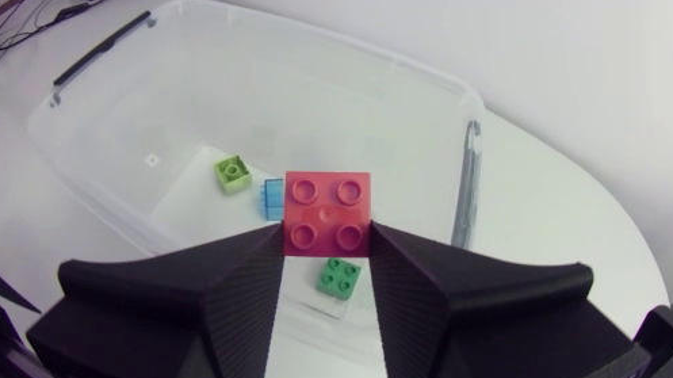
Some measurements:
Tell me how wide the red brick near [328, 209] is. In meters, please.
About 0.030 meters across.
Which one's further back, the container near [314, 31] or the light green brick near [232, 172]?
I'd go with the light green brick.
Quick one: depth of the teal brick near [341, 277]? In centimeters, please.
Roughly 26.0 centimeters from the viewpoint.
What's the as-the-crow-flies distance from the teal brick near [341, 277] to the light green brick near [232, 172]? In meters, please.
Estimated: 0.159 meters.
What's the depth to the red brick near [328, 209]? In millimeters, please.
Its depth is about 104 millimeters.
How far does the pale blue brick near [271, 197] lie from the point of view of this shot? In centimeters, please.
The pale blue brick near [271, 197] sits about 29.3 centimeters away.
